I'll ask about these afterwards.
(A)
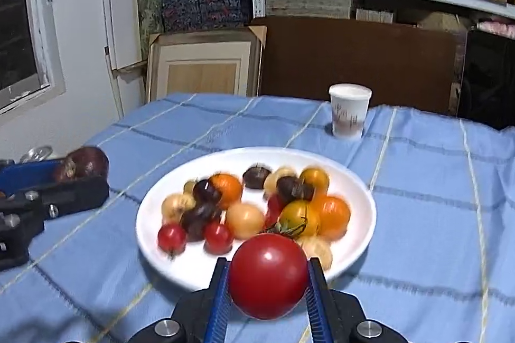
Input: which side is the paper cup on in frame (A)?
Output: Right
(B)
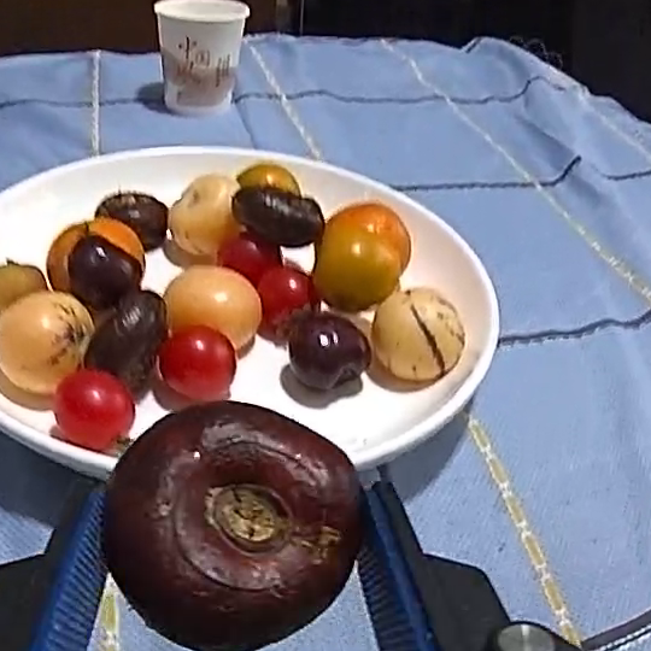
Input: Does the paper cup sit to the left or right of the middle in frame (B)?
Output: Left
